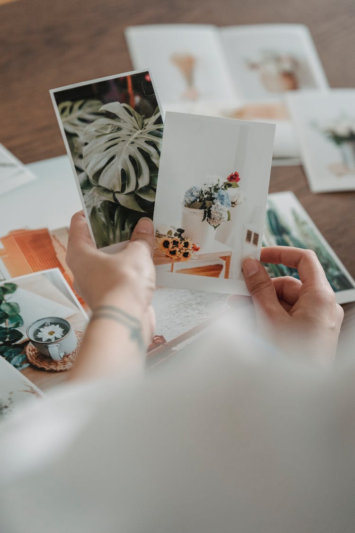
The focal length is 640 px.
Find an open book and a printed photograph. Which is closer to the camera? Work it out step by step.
Open book: pixel (231, 70), depth ~ 83.3 cm
Printed photograph: pixel (210, 200), depth ~ 56.6 cm
Depths: 56.6 < 83.3
Closer to the camera: printed photograph
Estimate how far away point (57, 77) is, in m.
0.771
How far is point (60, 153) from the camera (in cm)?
71.7
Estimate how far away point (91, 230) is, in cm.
55.8
